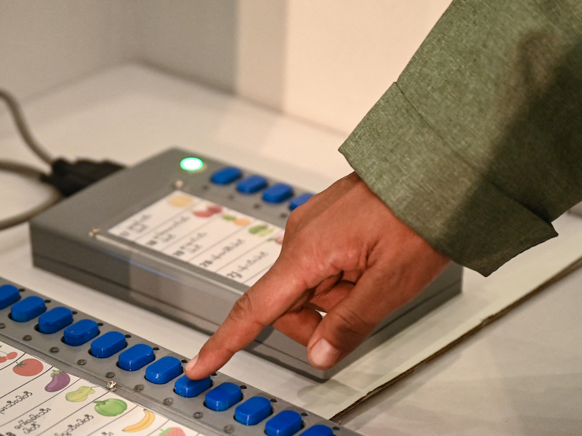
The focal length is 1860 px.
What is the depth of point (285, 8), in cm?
137.5
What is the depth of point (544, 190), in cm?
95.8
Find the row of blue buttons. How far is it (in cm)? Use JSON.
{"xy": [168, 372], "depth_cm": 100.3}
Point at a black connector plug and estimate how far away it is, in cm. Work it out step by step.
Location: (79, 174)
Edges: (41, 179), (123, 165)
Apparent size = sqrt((123 - 41)**2 + (179 - 165)**2) = 83 px
Real size ~ 5.8 cm
Distance = focal length * real size / apparent size = 1860 * 5.8 / 83 = 130.0 cm
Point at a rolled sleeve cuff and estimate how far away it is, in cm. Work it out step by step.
Location: (438, 189)
Edges: (361, 122), (518, 254)
Apparent size = sqrt((518 - 361)**2 + (254 - 122)**2) = 205 px
Real size ~ 10.6 cm
Distance = focal length * real size / apparent size = 1860 * 10.6 / 205 = 96.2 cm
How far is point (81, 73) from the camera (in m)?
1.483
